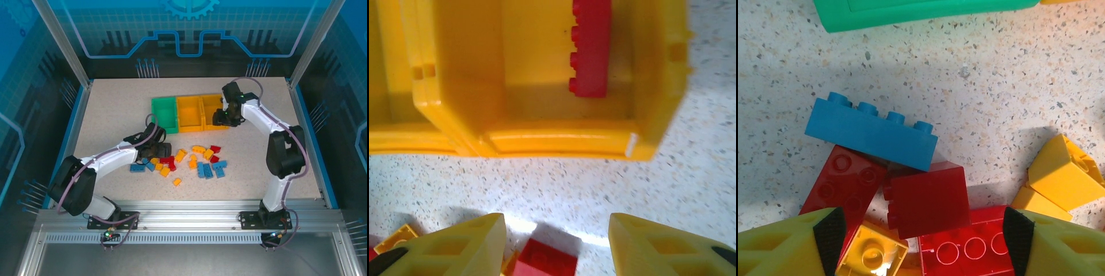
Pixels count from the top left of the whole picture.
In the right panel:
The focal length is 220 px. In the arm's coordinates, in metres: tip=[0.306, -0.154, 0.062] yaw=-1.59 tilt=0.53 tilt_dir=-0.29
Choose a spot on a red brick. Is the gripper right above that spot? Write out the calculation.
Red brick: at (930, 199)
Going straight down, the gripper lands at: (918, 206)
Offset right in the picture: about 0.006 m
Offset up in the picture: about 0.004 m
Picture right, in the arm's axes = (cos(yaw), sin(yaw)) = (cos(-1.59), sin(-1.59)) = (-0.019, -1.000)
Picture up, in the arm's axes = (-sin(yaw), cos(yaw)) = (1.000, -0.019)
Move = offset right * picture right + offset up * picture up = 0.006 * (-0.019, -1.000) + 0.004 * (1.000, -0.019) = (0.004, -0.006) m
Target = tip + move = (0.306, -0.154) + (0.004, -0.006) = (0.310, -0.160) m
Distance to move = sqrt(0.004^2 + (-0.006)^2) = 0.007 m
Lined up (within 0.02 m)? 0.007 < 0.02, so yes
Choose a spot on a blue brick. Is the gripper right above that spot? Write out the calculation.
Blue brick: at (870, 130)
Going straight down, the gripper lands at: (918, 206)
Offset right in the picture: about -0.025 m
Offset up in the picture: about 0.039 m
Picture right, in the arm's axes = (cos(yaw), sin(yaw)) = (cos(-1.59), sin(-1.59)) = (-0.019, -1.000)
Picture up, in the arm's axes = (-sin(yaw), cos(yaw)) = (1.000, -0.019)
Move = offset right * picture right + offset up * picture up = -0.025 * (-0.019, -1.000) + 0.039 * (1.000, -0.019) = (0.039, 0.024) m
Target = tip + move = (0.306, -0.154) + (0.039, 0.024) = (0.345, -0.130) m
Distance to move = sqrt(0.039^2 + 0.024^2) = 0.046 m
Lined up (within 0.02 m)? 0.046 >= 0.02, so no
